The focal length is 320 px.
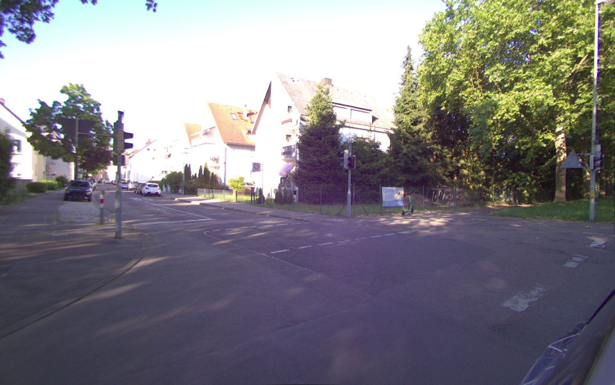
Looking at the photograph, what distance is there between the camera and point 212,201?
25855 millimetres

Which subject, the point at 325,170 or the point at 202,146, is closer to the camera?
the point at 325,170

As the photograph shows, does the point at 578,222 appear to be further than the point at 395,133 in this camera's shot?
No

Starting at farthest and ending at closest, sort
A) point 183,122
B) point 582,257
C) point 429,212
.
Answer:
1. point 183,122
2. point 429,212
3. point 582,257

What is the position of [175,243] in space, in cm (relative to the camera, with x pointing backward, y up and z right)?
(-808, -134, -326)

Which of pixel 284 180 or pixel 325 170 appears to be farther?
pixel 284 180

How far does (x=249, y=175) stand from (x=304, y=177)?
23158 mm

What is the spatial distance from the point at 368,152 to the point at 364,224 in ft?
48.6

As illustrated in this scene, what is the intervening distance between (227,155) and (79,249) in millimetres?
37394

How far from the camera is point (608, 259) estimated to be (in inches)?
252

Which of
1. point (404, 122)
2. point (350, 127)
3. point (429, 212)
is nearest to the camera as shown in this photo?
point (429, 212)

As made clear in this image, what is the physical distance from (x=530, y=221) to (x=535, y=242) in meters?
6.18

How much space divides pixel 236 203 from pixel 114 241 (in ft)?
48.5

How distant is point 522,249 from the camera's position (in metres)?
7.36

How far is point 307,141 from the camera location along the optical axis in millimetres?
24722

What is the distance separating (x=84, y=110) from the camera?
27.1m

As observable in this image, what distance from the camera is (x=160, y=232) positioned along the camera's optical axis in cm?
1006

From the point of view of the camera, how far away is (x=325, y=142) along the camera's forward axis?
2357cm

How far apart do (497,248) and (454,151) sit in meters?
25.9

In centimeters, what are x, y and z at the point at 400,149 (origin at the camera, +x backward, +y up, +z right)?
(-2805, 333, 856)

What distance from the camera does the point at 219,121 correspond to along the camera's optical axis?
45.4 m

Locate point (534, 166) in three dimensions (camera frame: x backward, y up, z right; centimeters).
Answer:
(-3897, 268, 2828)

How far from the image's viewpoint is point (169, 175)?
138 feet
